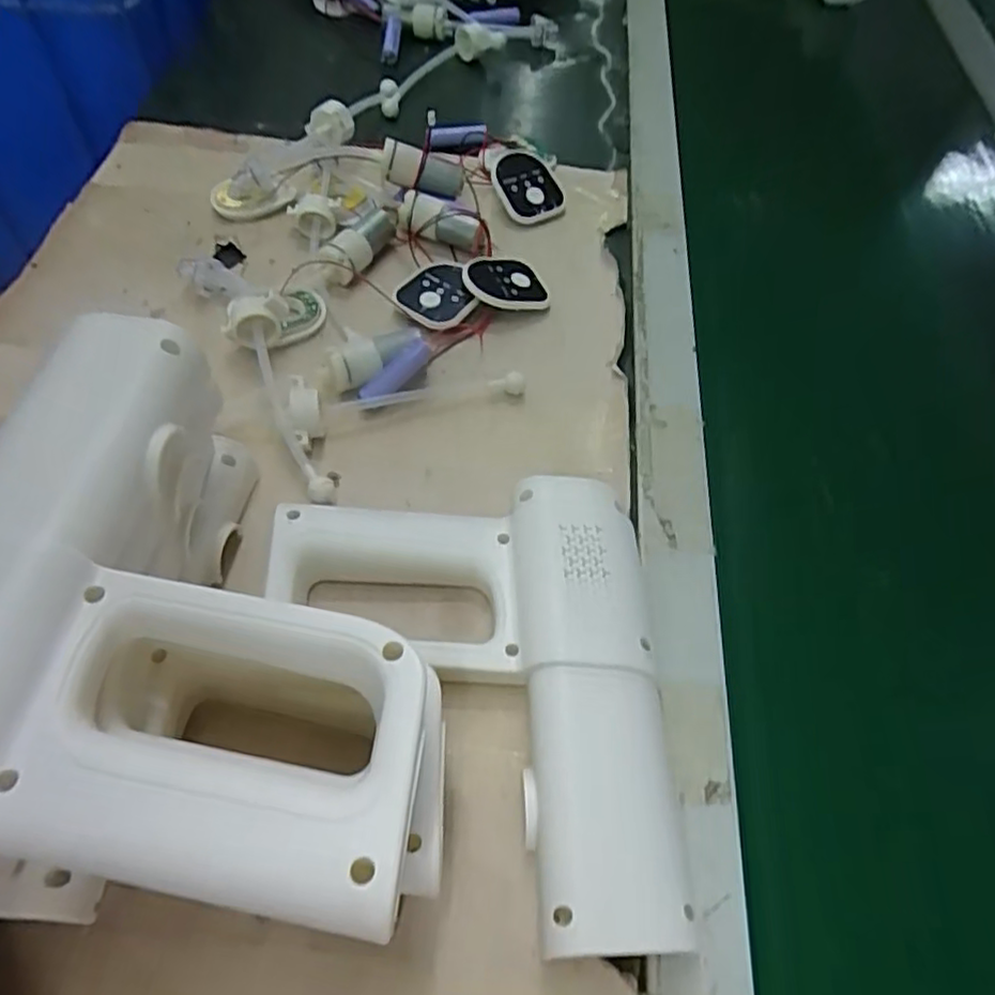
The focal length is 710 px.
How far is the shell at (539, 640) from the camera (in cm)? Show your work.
Opposite edges: (545, 475), (545, 959)
Physical size ≈ 21.2 cm
Size in the image = 959 − 475 = 484 px
Distance = focal length × physical size ÷ size in the image = 710 × 21.2 ÷ 484 = 31.1 cm
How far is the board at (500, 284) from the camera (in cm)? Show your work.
Opposite edges: (462, 280), (547, 290)
Physical size ≈ 5.6 cm
Size in the image = √((547 − 462)² + (290 − 280)²) = 86 px
Distance = focal length × physical size ÷ size in the image = 710 × 5.6 ÷ 86 = 46.2 cm
